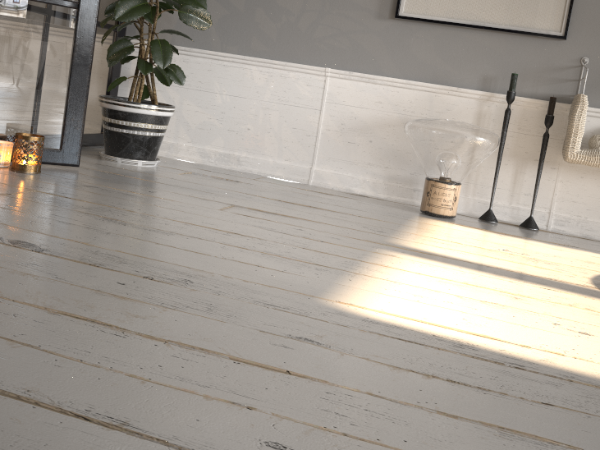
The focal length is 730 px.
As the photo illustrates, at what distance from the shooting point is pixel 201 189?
3.01m

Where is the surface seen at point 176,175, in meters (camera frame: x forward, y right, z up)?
(3.29, -0.56, 0.23)

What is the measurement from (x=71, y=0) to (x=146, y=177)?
0.78m

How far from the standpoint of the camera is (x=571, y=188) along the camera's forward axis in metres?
3.36

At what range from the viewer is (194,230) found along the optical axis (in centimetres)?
221

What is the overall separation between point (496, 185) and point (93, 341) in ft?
8.10

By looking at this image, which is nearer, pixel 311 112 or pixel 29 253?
pixel 29 253

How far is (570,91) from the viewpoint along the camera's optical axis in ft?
10.8

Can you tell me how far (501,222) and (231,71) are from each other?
1571 millimetres

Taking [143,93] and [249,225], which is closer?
[249,225]

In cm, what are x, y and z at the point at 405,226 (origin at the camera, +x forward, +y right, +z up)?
(288, 42, 0)

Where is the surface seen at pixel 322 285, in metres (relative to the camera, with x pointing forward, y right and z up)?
(1.81, 0.06, -0.15)

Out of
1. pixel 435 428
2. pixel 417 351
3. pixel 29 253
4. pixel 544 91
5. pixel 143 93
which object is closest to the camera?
pixel 435 428

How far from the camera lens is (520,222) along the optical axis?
343cm

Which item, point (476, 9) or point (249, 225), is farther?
point (476, 9)

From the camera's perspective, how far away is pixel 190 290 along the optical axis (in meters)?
1.61

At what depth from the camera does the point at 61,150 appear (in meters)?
2.97

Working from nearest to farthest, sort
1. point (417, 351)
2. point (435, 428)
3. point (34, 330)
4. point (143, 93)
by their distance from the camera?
point (435, 428) → point (34, 330) → point (417, 351) → point (143, 93)

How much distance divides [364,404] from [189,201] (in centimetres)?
165

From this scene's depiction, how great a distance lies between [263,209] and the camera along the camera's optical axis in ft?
9.00

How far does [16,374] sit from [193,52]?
2.96 metres

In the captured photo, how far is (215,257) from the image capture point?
1.93 metres

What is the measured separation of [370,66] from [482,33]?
56 cm
